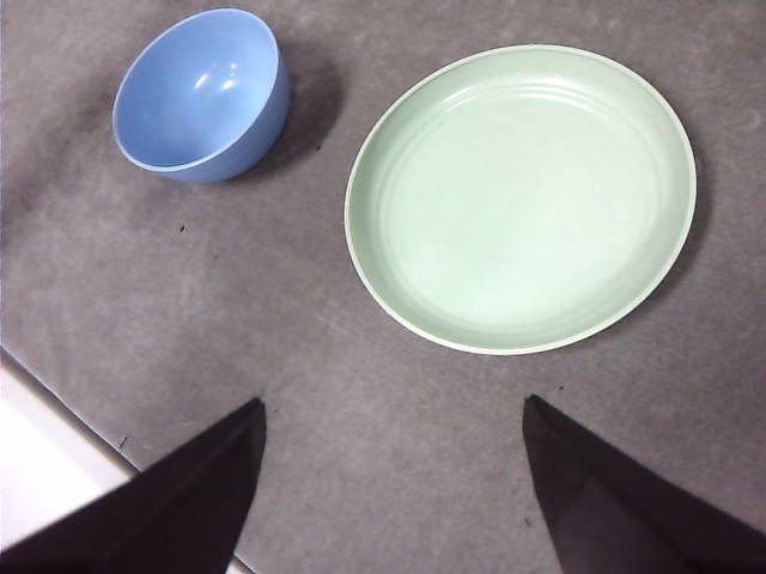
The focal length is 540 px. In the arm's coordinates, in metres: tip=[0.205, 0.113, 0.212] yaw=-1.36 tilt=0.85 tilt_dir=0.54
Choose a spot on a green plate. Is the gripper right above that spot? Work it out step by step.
Green plate: at (520, 194)
Going straight down, the gripper lands at: (513, 479)
Error right in the image ≈ 0.020 m
Error up in the image ≈ 0.167 m
Image right, in the arm's axes = (cos(yaw), sin(yaw)) = (cos(-1.36), sin(-1.36)) = (0.209, -0.978)
Image up, in the arm's axes = (-sin(yaw), cos(yaw)) = (0.978, 0.209)
Move = error right · image right + error up · image up = 0.020 · (0.209, -0.978) + 0.167 · (0.978, 0.209) = (0.168, 0.015) m
Target = tip + move = (0.205, 0.113) + (0.168, 0.015) = (0.373, 0.128) m
Length of the move = √(0.168² + 0.015²) = 0.169 m
Lined up (within 0.02 m)? 0.169 ≥ 0.02, so no
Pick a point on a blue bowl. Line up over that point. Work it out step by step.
Blue bowl: at (204, 98)
Going straight down, the gripper lands at: (513, 479)
Error right in the image ≈ -0.217 m
Error up in the image ≈ 0.292 m
Image right, in the arm's axes = (cos(yaw), sin(yaw)) = (cos(-1.36), sin(-1.36)) = (0.209, -0.978)
Image up, in the arm's axes = (-sin(yaw), cos(yaw)) = (0.978, 0.209)
Move = error right · image right + error up · image up = -0.217 · (0.209, -0.978) + 0.292 · (0.978, 0.209) = (0.240, 0.273) m
Target = tip + move = (0.205, 0.113) + (0.240, 0.273) = (0.445, 0.386) m
Length of the move = √(0.240² + 0.273²) = 0.363 m
Lined up to begin with (within 0.02 m)? 0.363 ≥ 0.02, so no
